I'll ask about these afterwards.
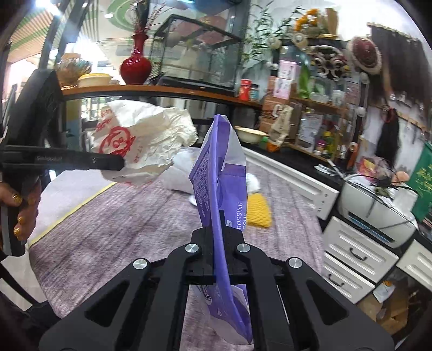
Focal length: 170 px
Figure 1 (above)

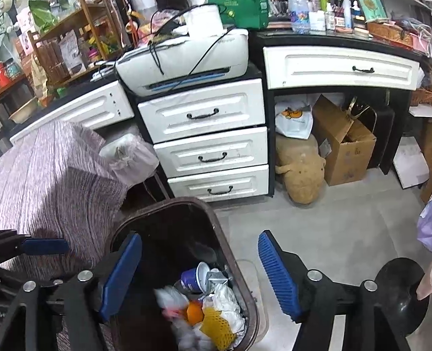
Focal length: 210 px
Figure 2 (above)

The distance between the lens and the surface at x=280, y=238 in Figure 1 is 30 cm.
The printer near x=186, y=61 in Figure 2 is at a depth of 54 cm.
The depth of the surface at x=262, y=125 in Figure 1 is 113 cm.
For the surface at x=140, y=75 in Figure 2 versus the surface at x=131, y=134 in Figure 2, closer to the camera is the surface at x=140, y=75 in Figure 2.
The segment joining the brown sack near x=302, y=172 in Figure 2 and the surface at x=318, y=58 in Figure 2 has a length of 47 cm.
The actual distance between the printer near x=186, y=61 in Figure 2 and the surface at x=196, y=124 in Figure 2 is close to 24 cm.
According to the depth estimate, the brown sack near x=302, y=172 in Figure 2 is 84 cm from the camera.
